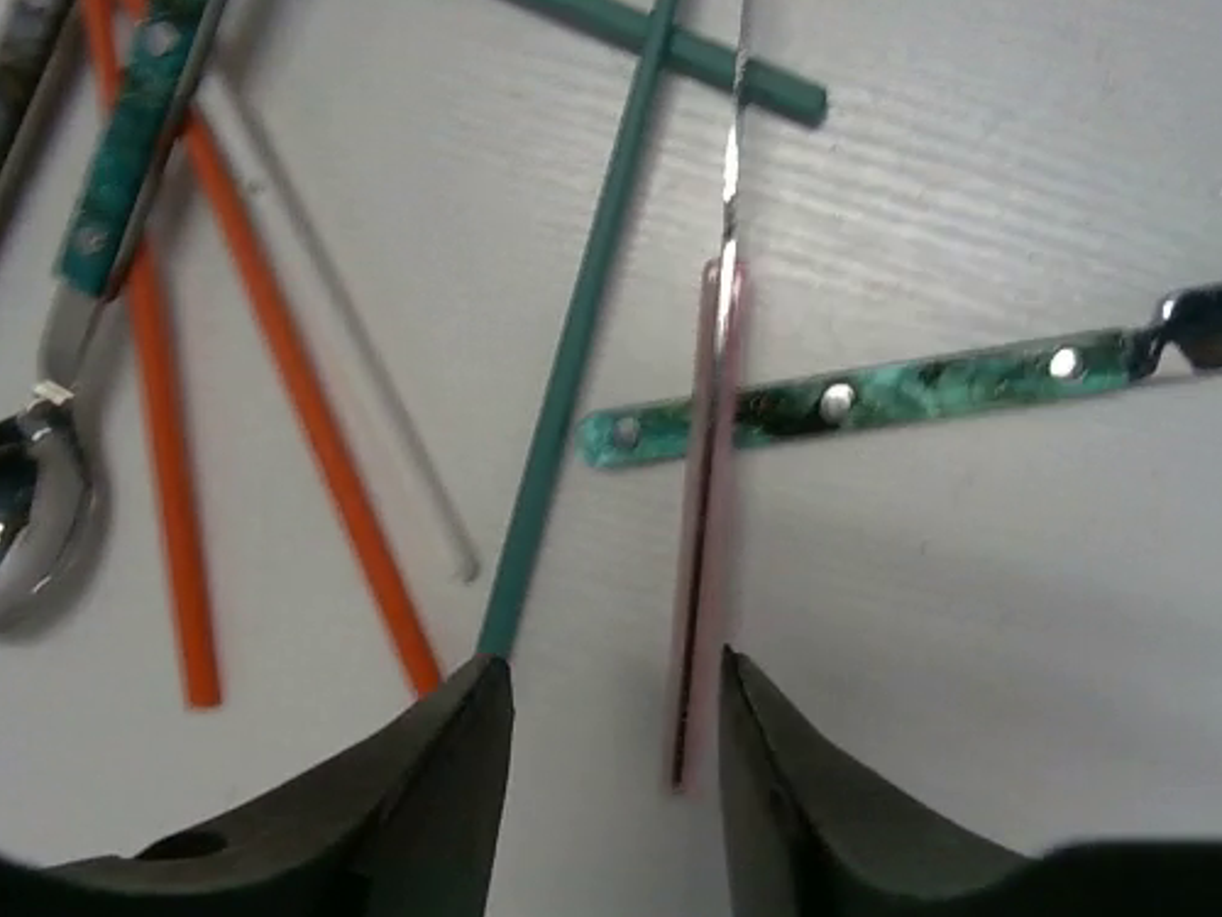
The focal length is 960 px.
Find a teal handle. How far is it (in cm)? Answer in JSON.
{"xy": [155, 84], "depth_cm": 20.1}
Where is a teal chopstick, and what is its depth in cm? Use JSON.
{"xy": [551, 431], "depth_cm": 21.5}
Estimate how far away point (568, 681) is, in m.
0.229
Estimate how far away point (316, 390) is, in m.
0.224
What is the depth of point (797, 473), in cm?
21.1
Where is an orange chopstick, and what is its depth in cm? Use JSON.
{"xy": [145, 299], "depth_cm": 22.3}
